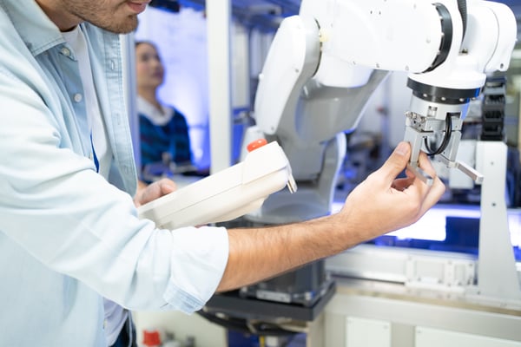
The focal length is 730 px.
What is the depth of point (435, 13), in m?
0.981
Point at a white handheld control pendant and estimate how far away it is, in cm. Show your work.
Position in the image: (224, 192)
Edges: (141, 218), (288, 166)
Span in pixels = √((288 - 141)² + (218 - 166)²) = 156 px
Physical span ≈ 24.8 cm
Distance from the camera = focal length · physical span / span in pixels = 730 · 24.8 / 156 = 116.1 cm
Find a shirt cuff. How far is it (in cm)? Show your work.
Position in the image: (195, 266)
Edges: (181, 310), (209, 226)
Span in pixels = √((209 - 181)² + (310 - 226)²) = 89 px
Physical span ≈ 12.1 cm
Distance from the camera = focal length · physical span / span in pixels = 730 · 12.1 / 89 = 99.2 cm
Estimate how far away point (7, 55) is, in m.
0.985
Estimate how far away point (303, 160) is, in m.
1.539
